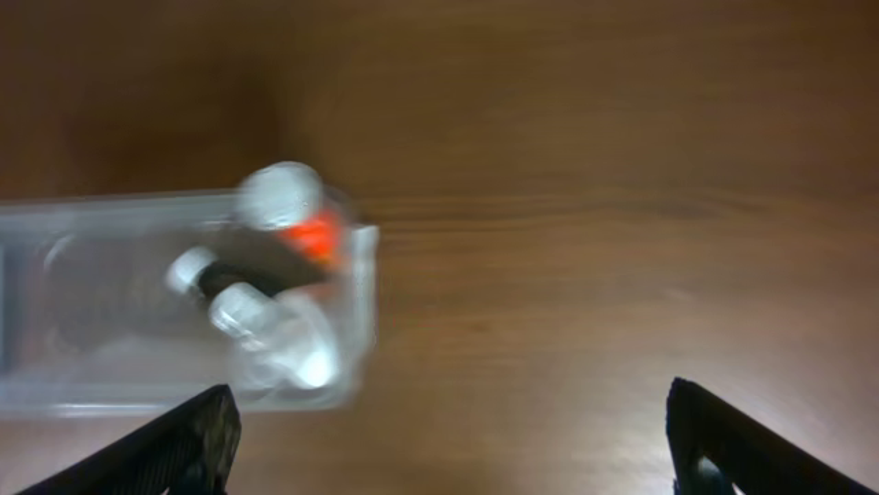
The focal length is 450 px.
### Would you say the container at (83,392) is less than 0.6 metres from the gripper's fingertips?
Yes.

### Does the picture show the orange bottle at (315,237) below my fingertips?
No.

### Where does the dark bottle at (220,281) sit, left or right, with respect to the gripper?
left

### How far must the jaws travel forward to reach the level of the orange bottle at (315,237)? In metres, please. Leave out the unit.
0.167

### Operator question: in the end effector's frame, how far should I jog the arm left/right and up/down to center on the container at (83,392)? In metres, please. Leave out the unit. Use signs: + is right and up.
[-0.310, -0.205]

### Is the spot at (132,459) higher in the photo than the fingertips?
No.

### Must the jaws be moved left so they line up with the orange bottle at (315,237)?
Yes.

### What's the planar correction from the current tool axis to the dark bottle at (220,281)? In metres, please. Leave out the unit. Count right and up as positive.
[-0.169, -0.097]

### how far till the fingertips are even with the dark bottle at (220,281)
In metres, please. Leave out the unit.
0.230

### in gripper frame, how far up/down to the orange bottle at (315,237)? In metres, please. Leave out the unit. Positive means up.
-0.032

